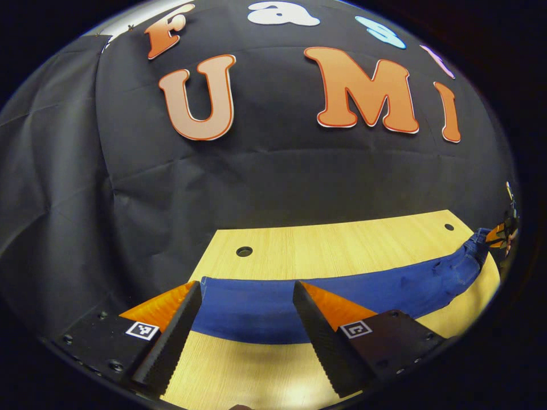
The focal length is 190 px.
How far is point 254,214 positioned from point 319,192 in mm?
191

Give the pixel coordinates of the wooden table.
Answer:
[337,245]

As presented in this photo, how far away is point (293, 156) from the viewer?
15.22 inches

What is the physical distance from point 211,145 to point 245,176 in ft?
0.39

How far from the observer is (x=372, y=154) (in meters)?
0.35

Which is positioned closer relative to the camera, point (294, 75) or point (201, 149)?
point (294, 75)

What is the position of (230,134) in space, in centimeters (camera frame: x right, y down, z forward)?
(-9.0, -17.7, 36.7)

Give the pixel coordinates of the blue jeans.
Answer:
(365, 285)

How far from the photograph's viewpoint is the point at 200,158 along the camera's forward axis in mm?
406

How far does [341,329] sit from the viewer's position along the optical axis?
2.60 inches

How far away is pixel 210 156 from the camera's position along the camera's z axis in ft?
1.32

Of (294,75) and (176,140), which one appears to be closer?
(294,75)

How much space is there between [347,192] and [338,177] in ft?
0.18

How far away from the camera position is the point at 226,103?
311 millimetres

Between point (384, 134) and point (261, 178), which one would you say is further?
point (261, 178)

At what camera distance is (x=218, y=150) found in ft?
1.28

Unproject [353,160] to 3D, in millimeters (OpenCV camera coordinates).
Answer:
(181, -110, 369)

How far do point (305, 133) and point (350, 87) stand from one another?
5.94 inches

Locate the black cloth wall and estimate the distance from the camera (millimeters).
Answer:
[280, 171], 416 millimeters

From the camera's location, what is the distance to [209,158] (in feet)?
1.33
